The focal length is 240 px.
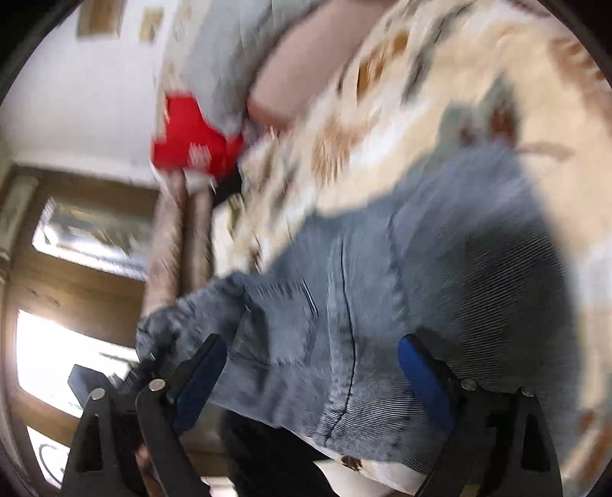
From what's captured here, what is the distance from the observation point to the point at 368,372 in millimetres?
145

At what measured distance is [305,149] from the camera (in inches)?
15.98

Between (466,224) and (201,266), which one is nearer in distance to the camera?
(466,224)

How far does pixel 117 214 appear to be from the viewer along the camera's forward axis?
1.031 m

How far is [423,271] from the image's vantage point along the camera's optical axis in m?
0.131

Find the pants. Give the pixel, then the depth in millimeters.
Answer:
[497, 275], 88 millimeters

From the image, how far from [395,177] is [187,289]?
2.116ft

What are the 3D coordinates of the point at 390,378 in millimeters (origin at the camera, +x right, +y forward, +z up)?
(50, 130, -68)

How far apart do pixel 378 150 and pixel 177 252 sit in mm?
636

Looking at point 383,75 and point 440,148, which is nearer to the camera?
point 440,148

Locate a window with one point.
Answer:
[61,352]

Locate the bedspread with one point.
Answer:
[478,77]

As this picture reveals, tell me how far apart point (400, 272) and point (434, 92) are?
17.2 centimetres

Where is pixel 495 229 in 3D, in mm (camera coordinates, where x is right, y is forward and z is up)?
(93, 91, 20)

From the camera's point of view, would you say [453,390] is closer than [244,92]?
Yes

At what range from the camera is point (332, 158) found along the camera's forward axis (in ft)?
0.993

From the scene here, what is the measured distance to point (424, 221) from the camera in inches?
5.25

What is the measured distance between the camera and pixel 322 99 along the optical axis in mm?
404

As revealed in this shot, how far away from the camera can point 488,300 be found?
0.090m

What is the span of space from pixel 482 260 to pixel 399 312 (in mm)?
62
